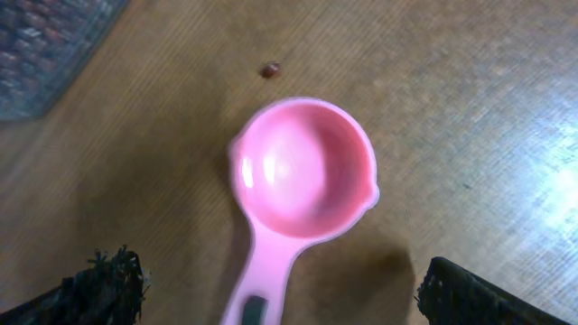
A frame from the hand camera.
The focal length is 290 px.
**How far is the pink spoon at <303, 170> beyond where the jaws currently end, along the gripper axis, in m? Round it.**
0.03

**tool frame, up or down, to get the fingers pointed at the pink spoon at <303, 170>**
up

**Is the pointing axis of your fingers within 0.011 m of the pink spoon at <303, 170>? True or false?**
False

